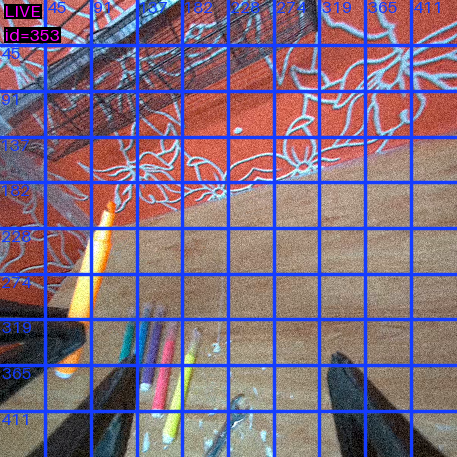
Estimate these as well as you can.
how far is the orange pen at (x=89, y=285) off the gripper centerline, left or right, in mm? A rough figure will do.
left 99
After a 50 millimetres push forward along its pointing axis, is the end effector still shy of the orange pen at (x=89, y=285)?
yes
